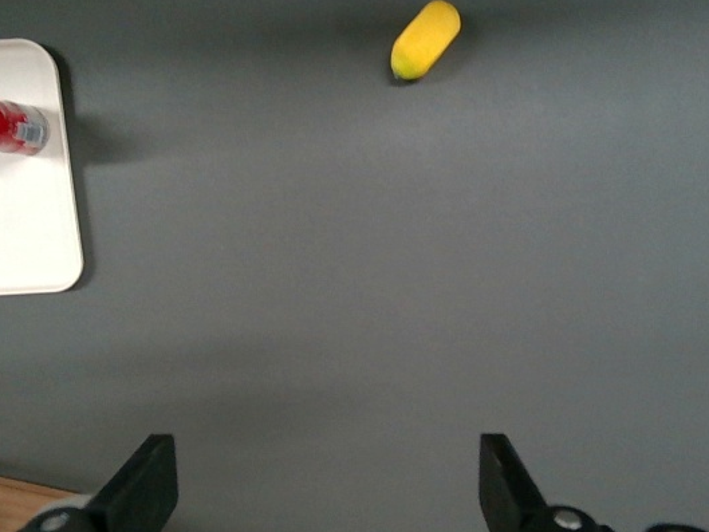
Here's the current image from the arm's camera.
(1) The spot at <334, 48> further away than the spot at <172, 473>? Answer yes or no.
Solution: Yes
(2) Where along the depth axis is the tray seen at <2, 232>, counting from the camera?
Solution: Estimated at 56.3 centimeters.
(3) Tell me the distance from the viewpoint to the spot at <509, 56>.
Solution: I'd estimate 55.2 centimeters.
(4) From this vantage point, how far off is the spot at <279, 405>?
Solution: Roughly 60.1 centimeters from the viewpoint.
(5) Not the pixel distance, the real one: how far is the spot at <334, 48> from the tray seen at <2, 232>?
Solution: They're about 41.4 centimeters apart.
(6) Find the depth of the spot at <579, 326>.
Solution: About 59.7 centimeters from the camera.
